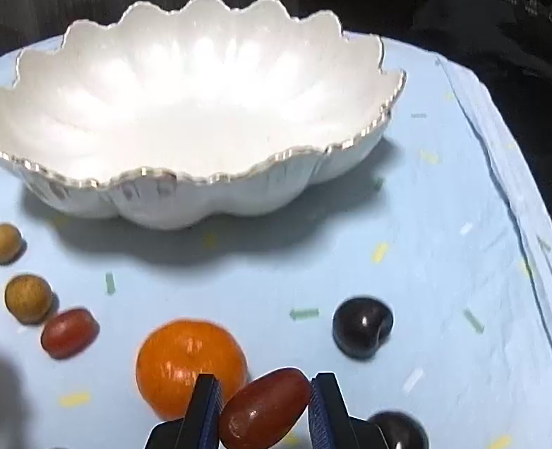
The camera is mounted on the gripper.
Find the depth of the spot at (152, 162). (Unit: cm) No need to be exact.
29 centimetres
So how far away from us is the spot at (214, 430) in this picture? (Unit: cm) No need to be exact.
9 centimetres
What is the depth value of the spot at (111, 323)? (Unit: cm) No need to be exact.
20 centimetres
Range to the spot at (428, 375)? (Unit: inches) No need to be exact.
7 inches
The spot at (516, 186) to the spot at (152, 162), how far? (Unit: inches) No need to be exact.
10 inches
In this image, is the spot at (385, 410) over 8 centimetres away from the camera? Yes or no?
yes
